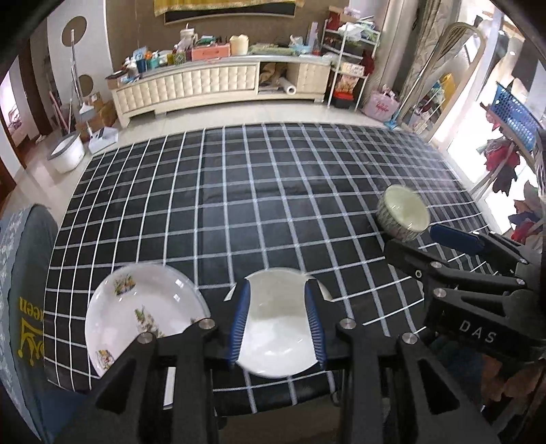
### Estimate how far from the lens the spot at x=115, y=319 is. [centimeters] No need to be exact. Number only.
19

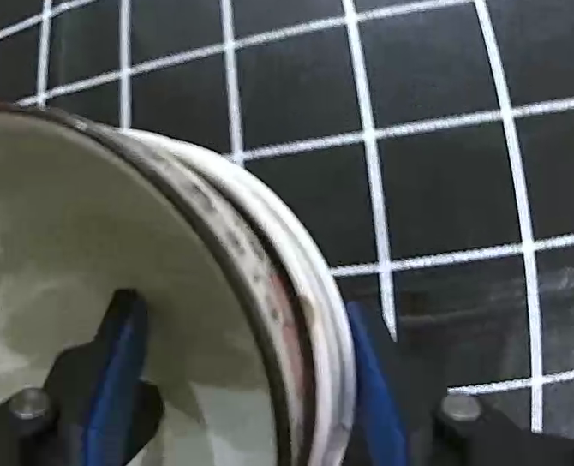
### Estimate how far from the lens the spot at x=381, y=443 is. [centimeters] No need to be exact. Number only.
9

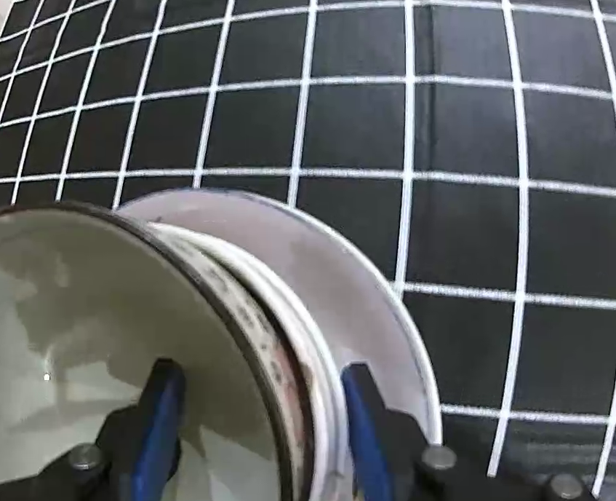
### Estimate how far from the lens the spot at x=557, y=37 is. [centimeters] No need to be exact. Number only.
17

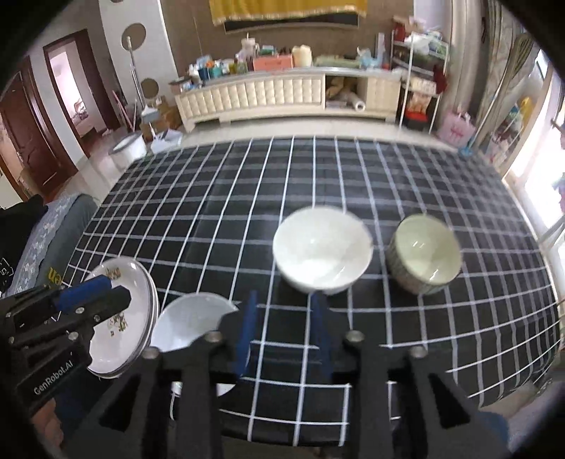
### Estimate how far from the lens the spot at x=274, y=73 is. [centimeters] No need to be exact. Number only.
113

